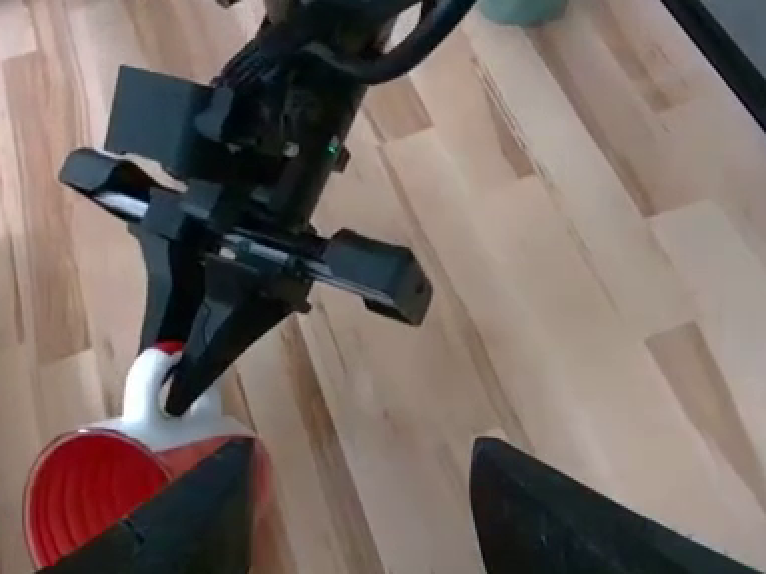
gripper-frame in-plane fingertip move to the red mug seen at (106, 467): left: 10.2 cm and down: 8.8 cm
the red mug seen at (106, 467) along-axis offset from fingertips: 15.4 cm
